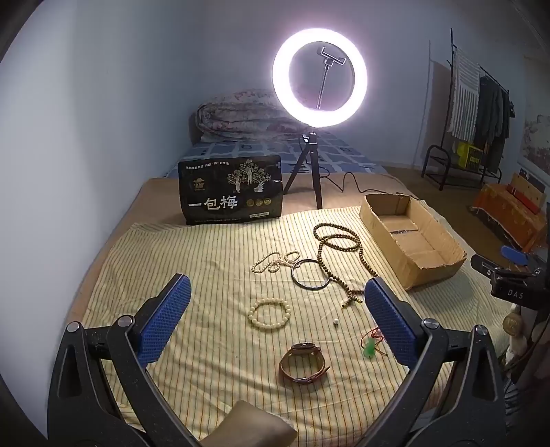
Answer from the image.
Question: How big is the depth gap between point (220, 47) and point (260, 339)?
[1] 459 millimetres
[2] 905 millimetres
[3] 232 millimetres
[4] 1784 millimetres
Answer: [2] 905 millimetres

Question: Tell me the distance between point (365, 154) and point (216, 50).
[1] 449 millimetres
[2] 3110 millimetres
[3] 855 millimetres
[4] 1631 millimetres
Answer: [4] 1631 millimetres

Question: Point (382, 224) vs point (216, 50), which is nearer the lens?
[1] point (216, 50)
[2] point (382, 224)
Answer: [2] point (382, 224)

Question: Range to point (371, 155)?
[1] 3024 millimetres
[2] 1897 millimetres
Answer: [2] 1897 millimetres

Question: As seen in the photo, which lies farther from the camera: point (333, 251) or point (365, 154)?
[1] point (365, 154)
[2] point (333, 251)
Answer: [1] point (365, 154)

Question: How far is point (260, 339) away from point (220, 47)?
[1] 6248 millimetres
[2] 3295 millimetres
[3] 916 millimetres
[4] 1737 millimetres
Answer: [4] 1737 millimetres

